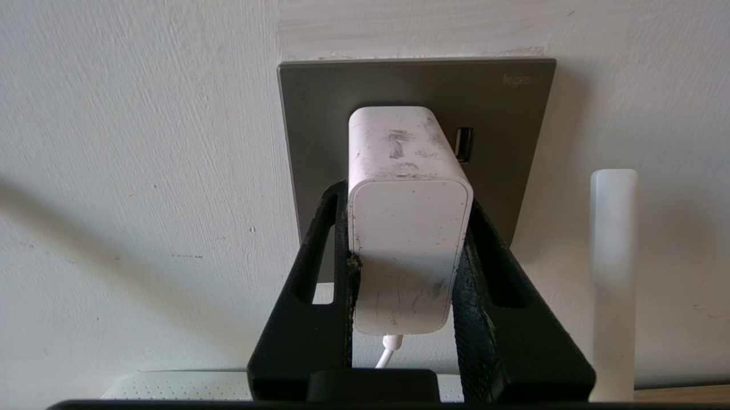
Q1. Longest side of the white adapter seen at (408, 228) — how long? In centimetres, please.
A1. 7 cm

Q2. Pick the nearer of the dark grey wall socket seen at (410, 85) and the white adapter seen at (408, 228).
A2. The white adapter

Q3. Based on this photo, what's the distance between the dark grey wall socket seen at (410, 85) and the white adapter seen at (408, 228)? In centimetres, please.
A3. 5 cm

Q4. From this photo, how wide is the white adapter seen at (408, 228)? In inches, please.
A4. 1 in

